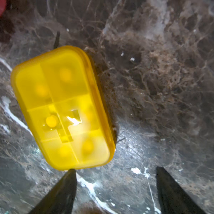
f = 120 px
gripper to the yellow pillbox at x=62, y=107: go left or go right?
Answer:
Left
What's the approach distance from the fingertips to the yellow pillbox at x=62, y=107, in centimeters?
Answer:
Approximately 2.6 centimeters
